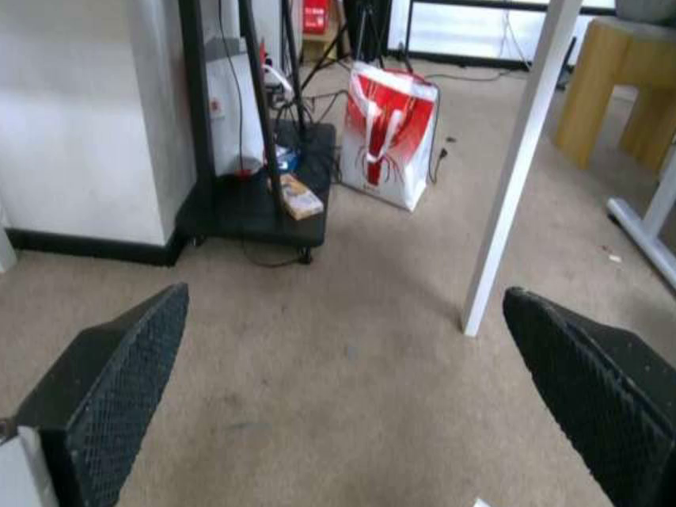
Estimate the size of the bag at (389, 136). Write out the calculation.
Real size ~ 29.5 cm
Opposite edges: (344, 130), (431, 143)
Apparent size = sqrt((431 - 344)**2 + (143 - 130)**2) = 88 px
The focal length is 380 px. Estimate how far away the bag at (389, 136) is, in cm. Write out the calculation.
Distance from the camera = focal length * real size / apparent size = 380 * 29.5 / 88 = 127.4 cm
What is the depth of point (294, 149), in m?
1.373
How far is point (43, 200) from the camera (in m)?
1.006
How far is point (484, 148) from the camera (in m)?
1.728
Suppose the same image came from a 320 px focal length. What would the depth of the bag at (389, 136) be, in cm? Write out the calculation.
Distance from the camera = focal length * real size / apparent size = 320 * 29.5 / 88 = 107.3 cm
